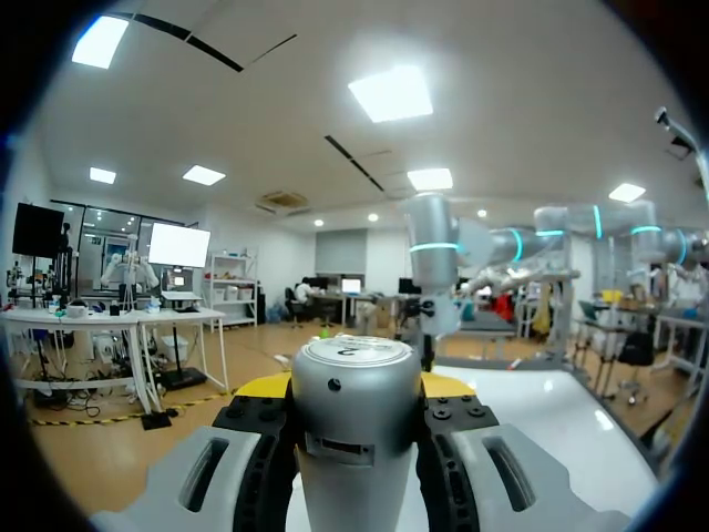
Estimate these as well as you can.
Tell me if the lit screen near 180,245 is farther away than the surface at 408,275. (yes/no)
no
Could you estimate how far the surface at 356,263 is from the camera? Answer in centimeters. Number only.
553.9
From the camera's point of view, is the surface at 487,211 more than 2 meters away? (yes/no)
yes
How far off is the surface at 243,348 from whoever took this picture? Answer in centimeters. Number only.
304.5
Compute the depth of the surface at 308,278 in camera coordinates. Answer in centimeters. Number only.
582.5
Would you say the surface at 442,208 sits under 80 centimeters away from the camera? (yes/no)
yes
